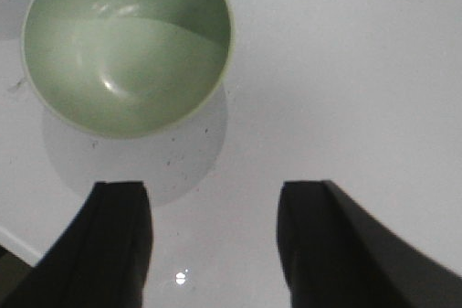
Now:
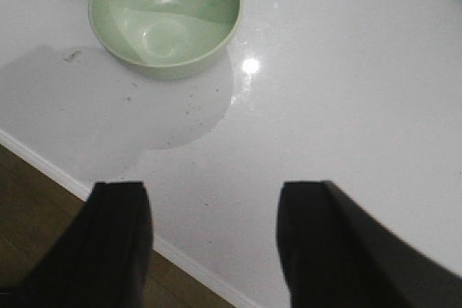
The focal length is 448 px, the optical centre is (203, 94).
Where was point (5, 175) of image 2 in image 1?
hidden
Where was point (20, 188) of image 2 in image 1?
hidden
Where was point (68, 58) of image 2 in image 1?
[14, 93]
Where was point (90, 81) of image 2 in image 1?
[44, 125]
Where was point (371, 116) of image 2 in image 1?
[403, 167]
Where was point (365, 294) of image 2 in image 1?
on the gripper
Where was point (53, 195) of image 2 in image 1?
hidden
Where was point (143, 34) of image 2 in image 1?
[107, 58]
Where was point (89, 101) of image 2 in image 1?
[45, 155]
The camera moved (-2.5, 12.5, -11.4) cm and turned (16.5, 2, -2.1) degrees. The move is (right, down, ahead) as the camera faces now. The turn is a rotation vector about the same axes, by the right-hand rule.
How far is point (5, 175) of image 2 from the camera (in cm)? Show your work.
Match in image 1: hidden, so can't triangulate
Depth ≈ 115.2 cm
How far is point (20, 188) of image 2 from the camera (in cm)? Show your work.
Match in image 1: hidden, so can't triangulate
Depth ≈ 113.6 cm
